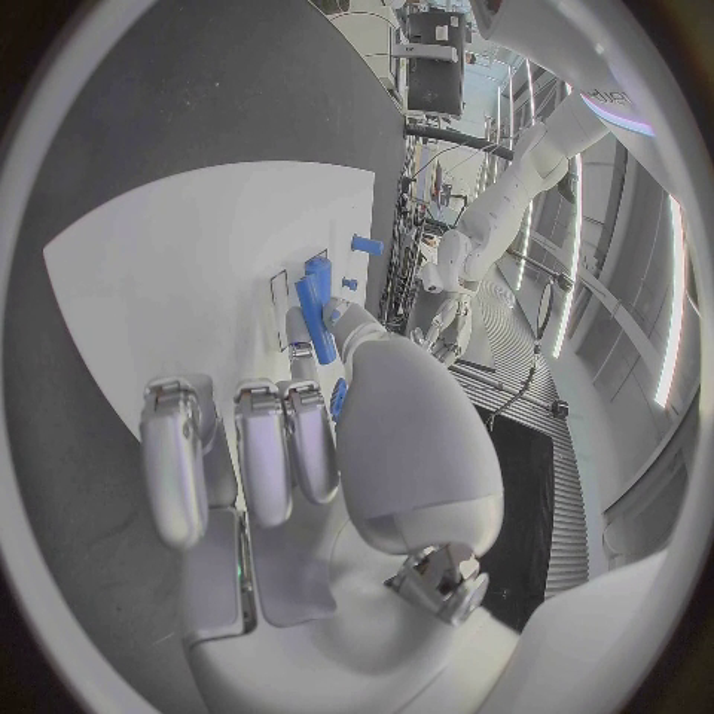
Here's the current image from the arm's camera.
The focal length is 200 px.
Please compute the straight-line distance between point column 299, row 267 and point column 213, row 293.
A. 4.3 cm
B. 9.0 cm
B. 9.0 cm
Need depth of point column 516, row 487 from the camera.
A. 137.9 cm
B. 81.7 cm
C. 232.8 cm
B. 81.7 cm
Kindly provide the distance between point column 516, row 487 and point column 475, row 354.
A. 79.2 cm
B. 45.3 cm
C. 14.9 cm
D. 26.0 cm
A. 79.2 cm
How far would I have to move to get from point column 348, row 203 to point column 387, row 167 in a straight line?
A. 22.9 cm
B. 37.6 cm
A. 22.9 cm
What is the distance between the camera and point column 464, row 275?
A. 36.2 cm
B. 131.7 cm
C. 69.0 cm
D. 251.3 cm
A. 36.2 cm
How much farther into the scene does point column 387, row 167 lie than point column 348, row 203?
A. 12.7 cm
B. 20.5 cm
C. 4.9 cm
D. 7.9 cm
A. 12.7 cm
